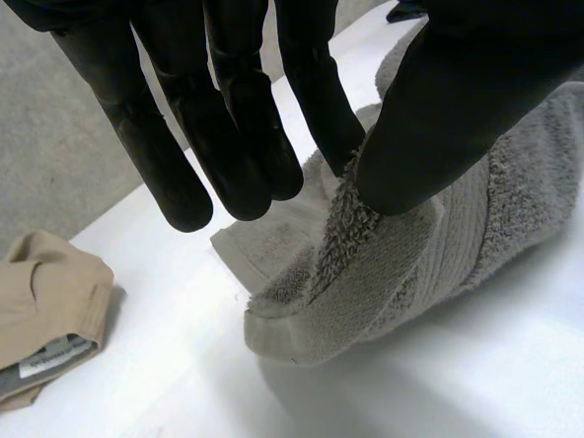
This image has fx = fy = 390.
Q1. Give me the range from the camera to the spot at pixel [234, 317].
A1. About 30.4 cm

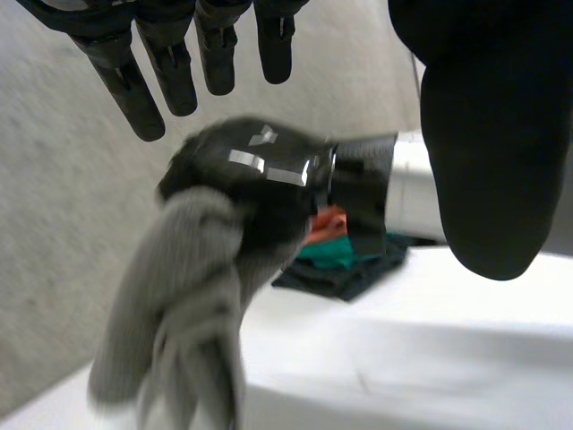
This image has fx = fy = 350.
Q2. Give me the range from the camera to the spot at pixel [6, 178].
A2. About 57.0 cm

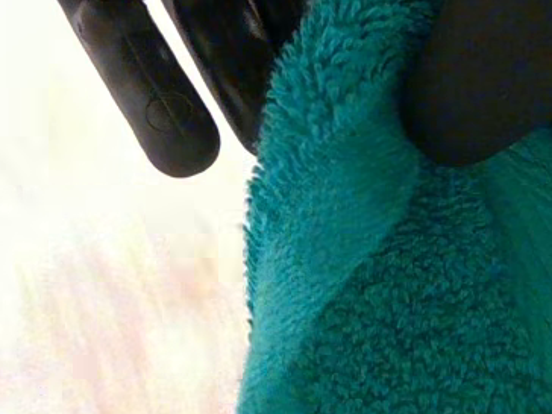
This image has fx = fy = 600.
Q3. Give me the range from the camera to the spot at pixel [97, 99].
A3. About 57.4 cm

